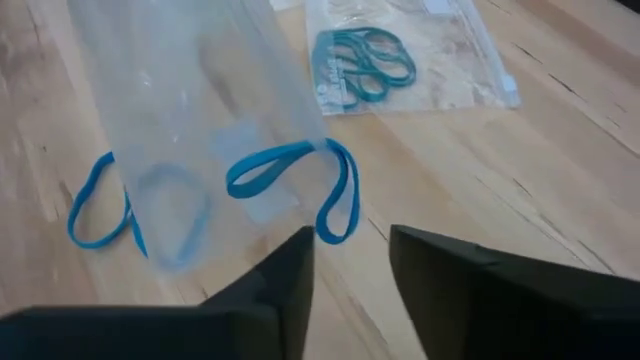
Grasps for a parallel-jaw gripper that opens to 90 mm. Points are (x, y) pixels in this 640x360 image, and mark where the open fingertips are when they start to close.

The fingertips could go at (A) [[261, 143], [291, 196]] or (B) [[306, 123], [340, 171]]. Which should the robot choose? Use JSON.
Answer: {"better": "A", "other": "slips"}

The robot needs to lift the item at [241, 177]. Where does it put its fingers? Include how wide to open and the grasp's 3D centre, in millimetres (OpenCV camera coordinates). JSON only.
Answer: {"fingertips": [[264, 146], [285, 197]], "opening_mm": 41, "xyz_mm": [-31, -7, 211]}

